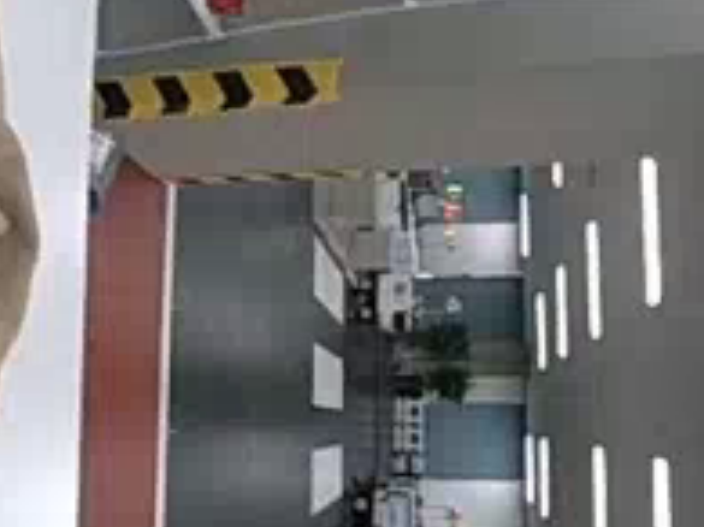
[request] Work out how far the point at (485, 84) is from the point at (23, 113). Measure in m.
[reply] approximately 1.86 m
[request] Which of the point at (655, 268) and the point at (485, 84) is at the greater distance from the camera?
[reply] the point at (655, 268)
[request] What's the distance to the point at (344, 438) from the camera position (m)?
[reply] approximately 8.51 m
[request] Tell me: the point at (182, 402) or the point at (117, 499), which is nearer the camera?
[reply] the point at (117, 499)
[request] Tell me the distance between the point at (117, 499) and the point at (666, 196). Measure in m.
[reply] approximately 4.98 m
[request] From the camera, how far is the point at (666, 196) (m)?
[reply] approximately 6.25 m
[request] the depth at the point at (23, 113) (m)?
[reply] approximately 0.54 m
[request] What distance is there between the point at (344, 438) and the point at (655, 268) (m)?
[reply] approximately 3.71 m
